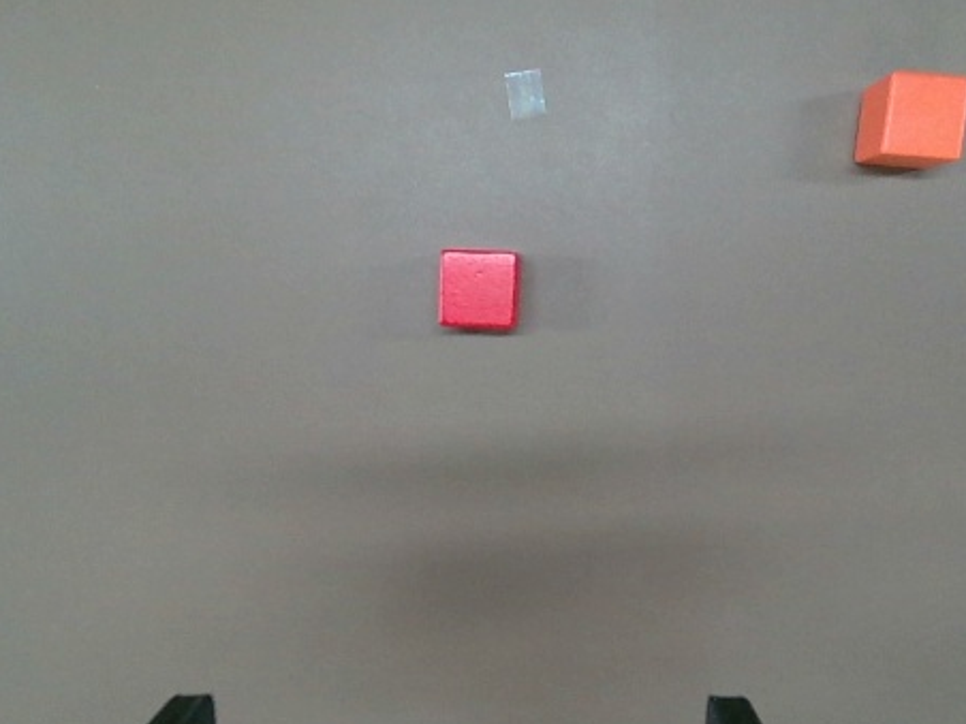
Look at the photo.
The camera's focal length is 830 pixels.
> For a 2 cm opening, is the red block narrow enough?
No.
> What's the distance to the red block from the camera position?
52.7 cm.
